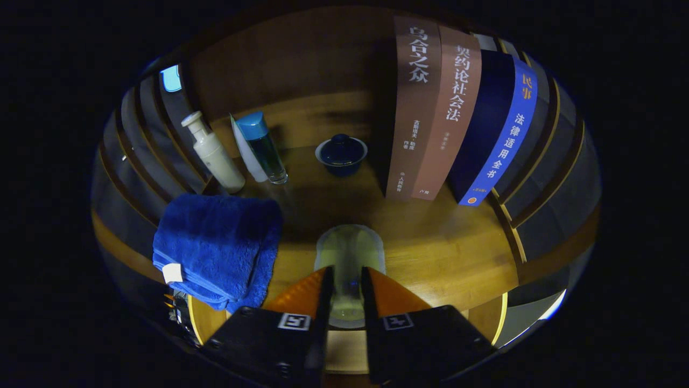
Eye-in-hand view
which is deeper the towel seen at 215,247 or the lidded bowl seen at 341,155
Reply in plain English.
The lidded bowl sits farther back.
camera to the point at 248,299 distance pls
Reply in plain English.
It's roughly 13.9 cm from the lens.
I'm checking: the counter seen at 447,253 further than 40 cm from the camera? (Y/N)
N
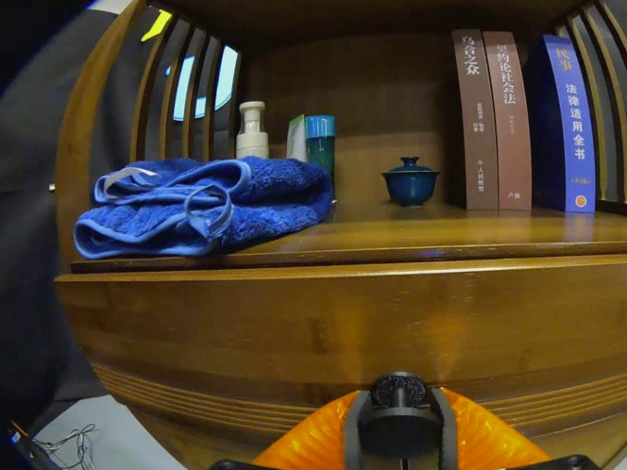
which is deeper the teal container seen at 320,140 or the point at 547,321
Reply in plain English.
The teal container seen at 320,140 sits farther back.
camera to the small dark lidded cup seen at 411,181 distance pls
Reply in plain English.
It's roughly 35.2 cm from the lens.
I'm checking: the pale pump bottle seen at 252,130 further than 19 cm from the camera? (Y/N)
Y
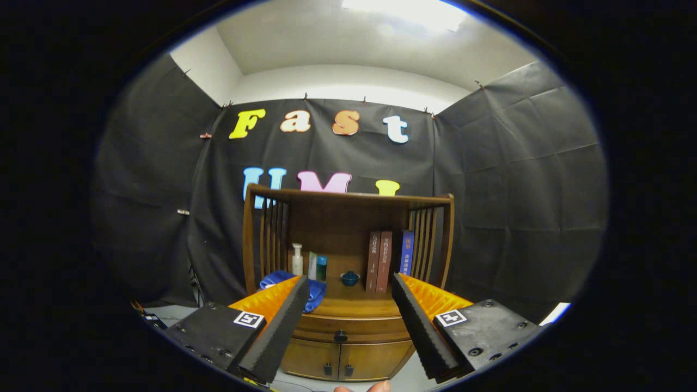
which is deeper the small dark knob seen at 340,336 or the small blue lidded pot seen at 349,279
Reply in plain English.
The small blue lidded pot sits farther back.
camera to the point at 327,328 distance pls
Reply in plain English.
It's roughly 36.9 cm from the lens.
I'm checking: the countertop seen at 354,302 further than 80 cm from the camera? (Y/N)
N
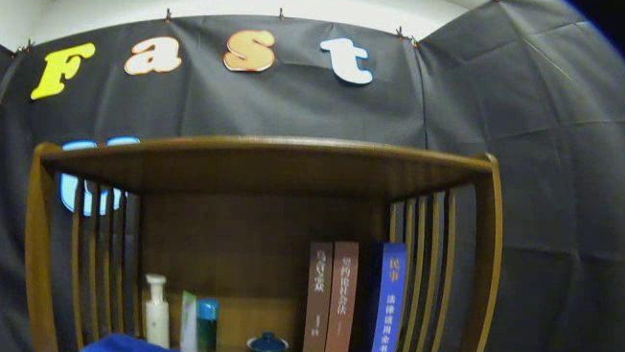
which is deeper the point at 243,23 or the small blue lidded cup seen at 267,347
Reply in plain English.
The point at 243,23 sits farther back.
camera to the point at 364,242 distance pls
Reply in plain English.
It's roughly 64.8 cm from the lens.
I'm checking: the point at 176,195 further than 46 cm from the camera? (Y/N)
Y
